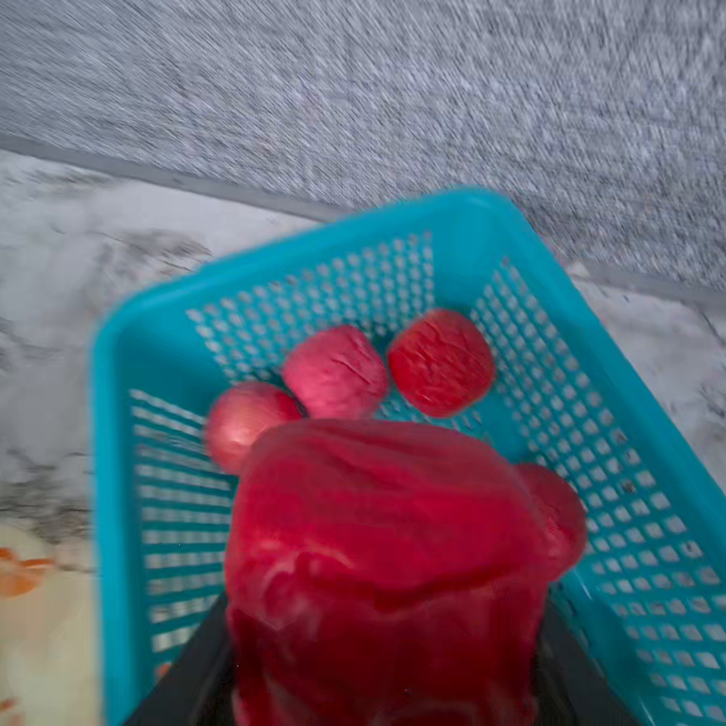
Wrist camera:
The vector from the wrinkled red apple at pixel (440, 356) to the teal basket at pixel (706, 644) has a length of 19.6 cm.
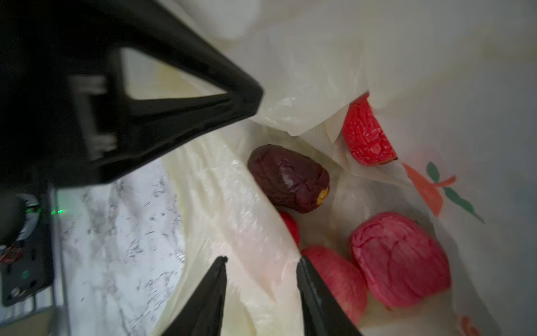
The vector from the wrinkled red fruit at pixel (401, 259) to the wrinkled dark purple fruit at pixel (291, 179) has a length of 9.8 cm.
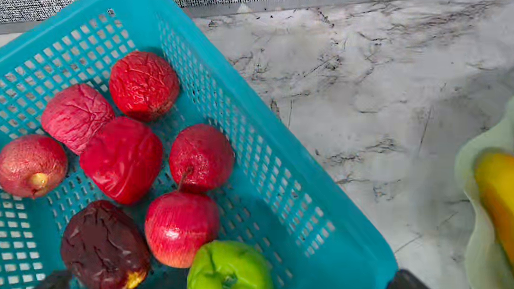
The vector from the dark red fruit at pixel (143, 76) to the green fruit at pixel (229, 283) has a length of 20.4 cm.
